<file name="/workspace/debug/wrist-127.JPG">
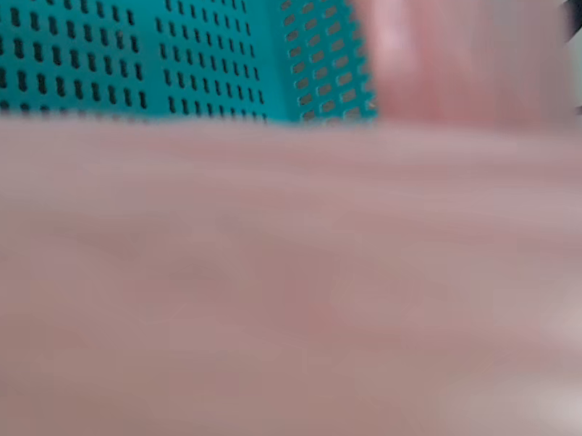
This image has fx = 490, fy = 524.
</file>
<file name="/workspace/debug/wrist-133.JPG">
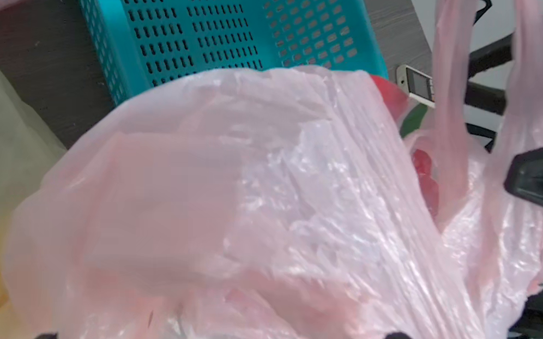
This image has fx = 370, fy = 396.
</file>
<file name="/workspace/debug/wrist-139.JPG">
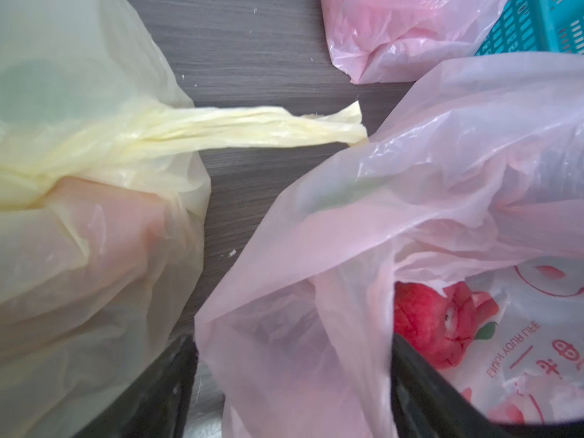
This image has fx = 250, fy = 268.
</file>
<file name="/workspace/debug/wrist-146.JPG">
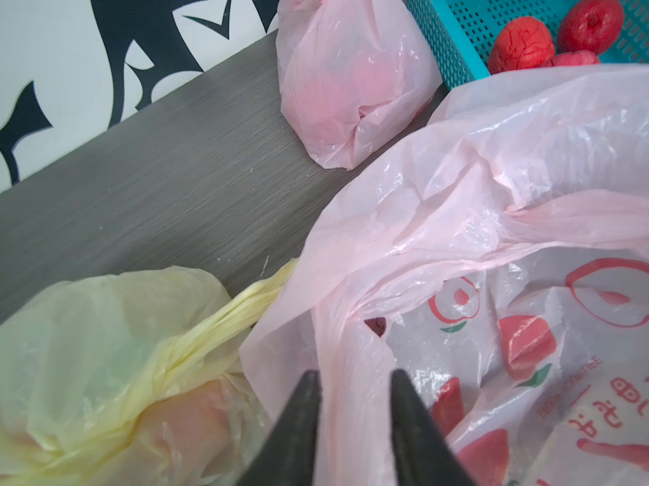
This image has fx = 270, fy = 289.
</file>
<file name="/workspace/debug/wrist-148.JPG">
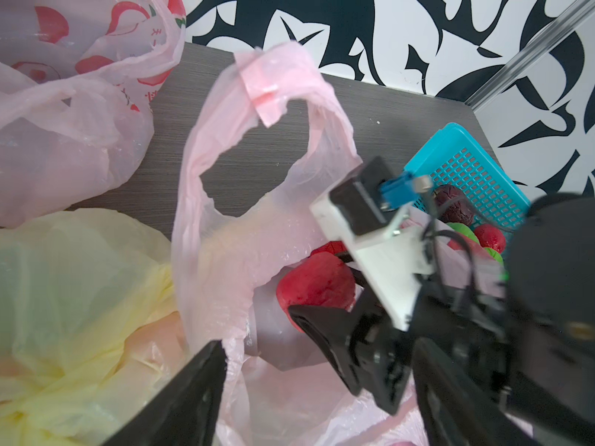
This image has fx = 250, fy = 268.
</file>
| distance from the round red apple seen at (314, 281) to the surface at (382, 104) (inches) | 19.4 |
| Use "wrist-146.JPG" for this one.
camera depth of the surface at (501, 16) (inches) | 14.4 |
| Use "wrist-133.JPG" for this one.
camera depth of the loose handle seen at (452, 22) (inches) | 7.4 |
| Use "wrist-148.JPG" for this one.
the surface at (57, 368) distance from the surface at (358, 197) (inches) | 7.2 |
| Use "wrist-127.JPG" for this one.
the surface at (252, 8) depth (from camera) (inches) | 12.6 |
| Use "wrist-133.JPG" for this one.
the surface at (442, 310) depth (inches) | 5.1 |
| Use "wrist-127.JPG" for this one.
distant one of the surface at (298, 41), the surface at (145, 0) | surface at (298, 41) |
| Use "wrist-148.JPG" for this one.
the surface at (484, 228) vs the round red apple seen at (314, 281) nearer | round red apple seen at (314, 281) |
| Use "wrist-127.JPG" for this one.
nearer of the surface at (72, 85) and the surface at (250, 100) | surface at (72, 85) |
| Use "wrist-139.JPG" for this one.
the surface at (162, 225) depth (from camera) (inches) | 5.4 |
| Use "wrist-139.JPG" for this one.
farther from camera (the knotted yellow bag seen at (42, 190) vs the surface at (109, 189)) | surface at (109, 189) |
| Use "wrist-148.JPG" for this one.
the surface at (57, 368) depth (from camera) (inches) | 5.7 |
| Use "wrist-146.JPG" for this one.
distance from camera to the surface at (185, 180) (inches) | 14.5 |
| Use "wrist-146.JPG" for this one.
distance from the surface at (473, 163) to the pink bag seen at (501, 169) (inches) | 0.6 |
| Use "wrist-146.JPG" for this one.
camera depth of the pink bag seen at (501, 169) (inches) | 5.3 |
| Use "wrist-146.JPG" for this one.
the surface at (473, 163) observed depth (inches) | 5.3 |
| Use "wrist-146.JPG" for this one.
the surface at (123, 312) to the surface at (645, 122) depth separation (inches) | 2.8 |
